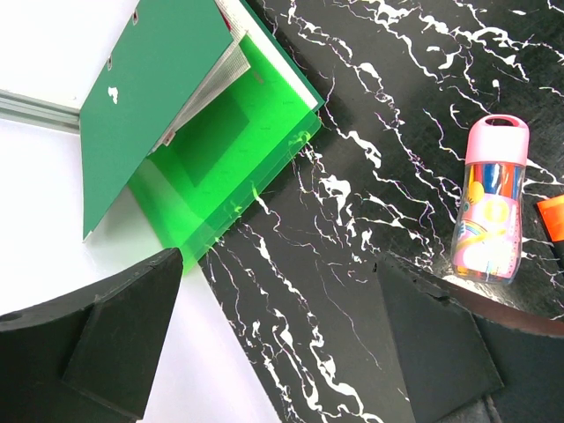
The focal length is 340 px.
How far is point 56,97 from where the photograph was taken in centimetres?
54.7

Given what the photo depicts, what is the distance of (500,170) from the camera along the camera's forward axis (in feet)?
0.866

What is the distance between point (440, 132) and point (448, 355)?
28.1cm

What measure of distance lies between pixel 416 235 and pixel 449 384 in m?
0.260

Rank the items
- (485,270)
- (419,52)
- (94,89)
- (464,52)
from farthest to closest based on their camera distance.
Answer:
(94,89), (419,52), (464,52), (485,270)

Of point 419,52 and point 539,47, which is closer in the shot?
point 539,47

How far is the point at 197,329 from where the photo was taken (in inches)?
18.73

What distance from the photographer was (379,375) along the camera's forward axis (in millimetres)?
350

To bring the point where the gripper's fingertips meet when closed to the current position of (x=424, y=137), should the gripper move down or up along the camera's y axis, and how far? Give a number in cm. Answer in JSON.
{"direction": "up", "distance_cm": 9.4}

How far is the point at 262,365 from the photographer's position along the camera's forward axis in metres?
0.436

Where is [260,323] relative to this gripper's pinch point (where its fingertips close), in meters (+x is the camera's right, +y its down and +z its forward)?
(-0.027, 0.120, 0.290)

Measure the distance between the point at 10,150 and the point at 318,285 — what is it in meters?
0.455

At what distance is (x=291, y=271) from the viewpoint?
0.415m

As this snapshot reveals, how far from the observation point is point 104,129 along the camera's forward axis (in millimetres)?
468

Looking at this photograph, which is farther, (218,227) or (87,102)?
(87,102)

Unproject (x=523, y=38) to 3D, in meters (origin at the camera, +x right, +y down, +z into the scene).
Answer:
(0.203, -0.149, 0.287)

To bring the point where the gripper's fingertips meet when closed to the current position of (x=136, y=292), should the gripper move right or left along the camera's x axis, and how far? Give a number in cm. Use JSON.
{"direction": "left", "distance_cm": 4.4}

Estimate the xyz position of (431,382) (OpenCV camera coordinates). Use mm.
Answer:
(43, 48, 99)

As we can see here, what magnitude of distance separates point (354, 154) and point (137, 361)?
1.024 ft

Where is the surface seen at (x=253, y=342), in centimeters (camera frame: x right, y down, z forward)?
(-3.9, 16.6, 44.5)

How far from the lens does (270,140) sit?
0.432 m

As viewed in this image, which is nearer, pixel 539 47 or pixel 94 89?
pixel 539 47

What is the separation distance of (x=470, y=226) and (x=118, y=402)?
0.265 metres

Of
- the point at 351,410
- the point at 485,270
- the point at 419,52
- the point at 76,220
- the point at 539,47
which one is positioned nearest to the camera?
the point at 485,270

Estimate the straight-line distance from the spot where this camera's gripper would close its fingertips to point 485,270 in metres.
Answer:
0.191

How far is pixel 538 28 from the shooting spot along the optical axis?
0.924ft
